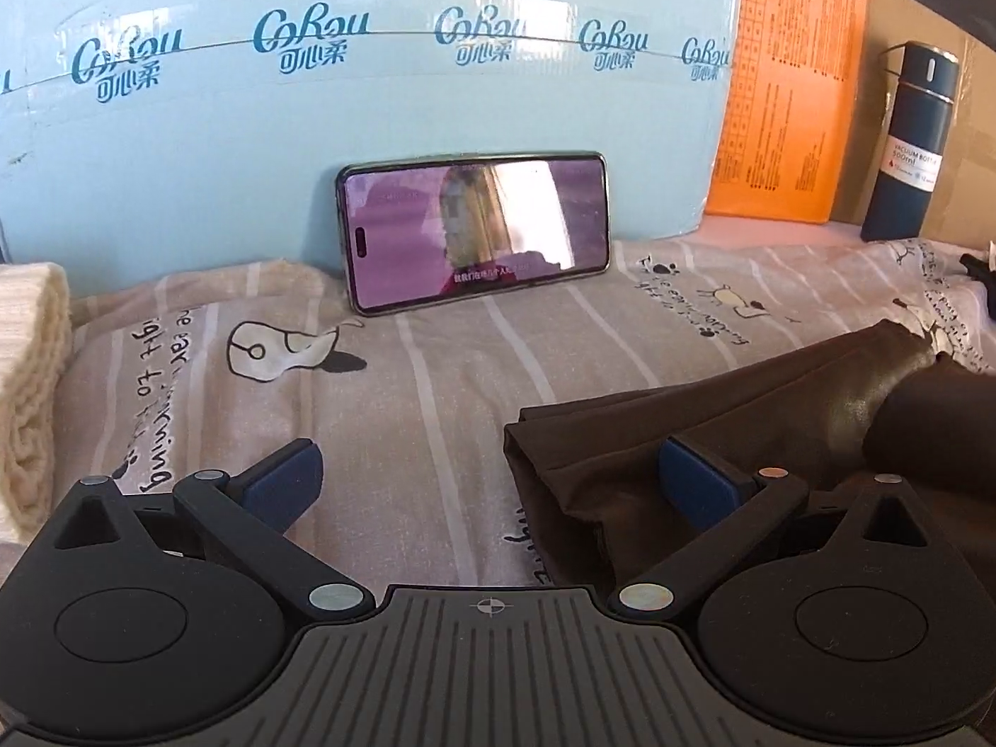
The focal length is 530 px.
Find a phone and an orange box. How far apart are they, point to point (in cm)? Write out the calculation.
Phone: pixel (449, 227), depth ≈ 27.0 cm
Orange box: pixel (803, 1), depth ≈ 35.6 cm
Difference in the image plane ≈ 38.6 cm
Depth difference = 35.6 - 27.0 = 8.6 cm
Distance = √(difference in the image plane² + depth difference²) = √(38.6² + 8.6²) = 39.5 cm
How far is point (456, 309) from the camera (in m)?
0.268
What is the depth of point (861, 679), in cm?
3.7
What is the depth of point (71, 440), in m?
0.145
